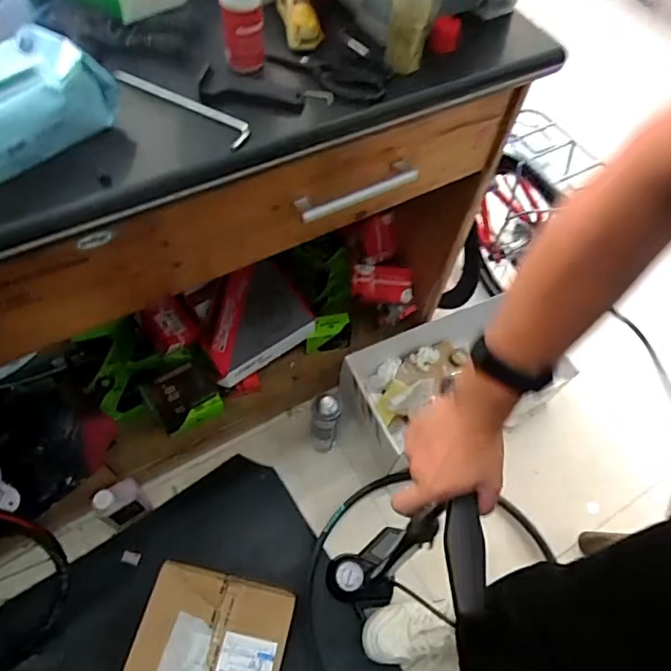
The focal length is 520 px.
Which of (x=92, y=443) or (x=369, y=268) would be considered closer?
(x=92, y=443)

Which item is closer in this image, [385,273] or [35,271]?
[35,271]

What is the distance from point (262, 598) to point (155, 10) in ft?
3.25

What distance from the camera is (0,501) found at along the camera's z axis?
94.0 centimetres

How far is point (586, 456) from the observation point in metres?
1.30

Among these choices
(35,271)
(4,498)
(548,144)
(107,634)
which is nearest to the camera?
(35,271)

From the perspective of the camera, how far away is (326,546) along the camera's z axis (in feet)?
3.83

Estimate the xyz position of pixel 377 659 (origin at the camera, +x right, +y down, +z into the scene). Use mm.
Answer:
(86, 657, 1058)

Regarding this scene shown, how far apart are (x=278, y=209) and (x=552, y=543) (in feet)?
3.45

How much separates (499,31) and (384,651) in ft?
3.67

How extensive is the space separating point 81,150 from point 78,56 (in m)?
0.09

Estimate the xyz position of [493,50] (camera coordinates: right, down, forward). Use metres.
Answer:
(0.216, -0.391, 0.715)

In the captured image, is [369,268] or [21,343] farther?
[369,268]

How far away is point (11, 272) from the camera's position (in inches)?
21.79

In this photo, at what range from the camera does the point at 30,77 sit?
48.3 centimetres

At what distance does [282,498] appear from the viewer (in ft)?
4.18

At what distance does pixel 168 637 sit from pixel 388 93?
0.99m

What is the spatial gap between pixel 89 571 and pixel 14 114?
3.205ft

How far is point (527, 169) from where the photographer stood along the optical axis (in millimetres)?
1146

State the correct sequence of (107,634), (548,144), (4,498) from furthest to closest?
(548,144), (107,634), (4,498)

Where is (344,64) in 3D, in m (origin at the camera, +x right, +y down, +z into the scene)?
(0.011, -0.334, 0.642)

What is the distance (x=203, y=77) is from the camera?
1.882 ft

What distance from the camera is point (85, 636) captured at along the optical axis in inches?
40.72
